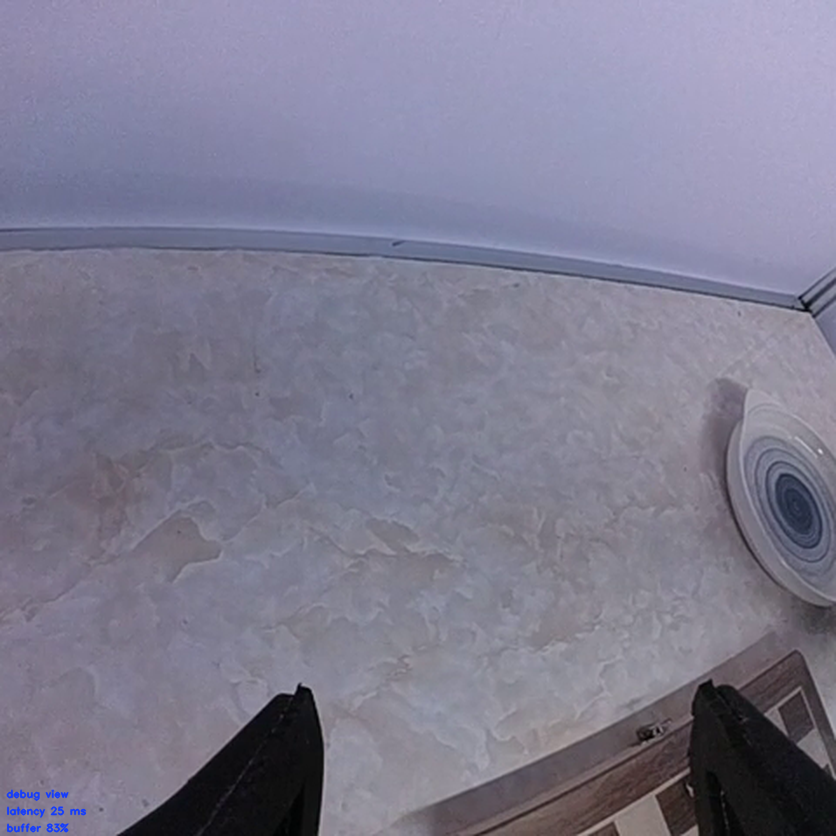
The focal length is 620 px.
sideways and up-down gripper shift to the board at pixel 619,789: 6.1 cm right and 20.1 cm down
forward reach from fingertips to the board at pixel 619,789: 9.7 cm
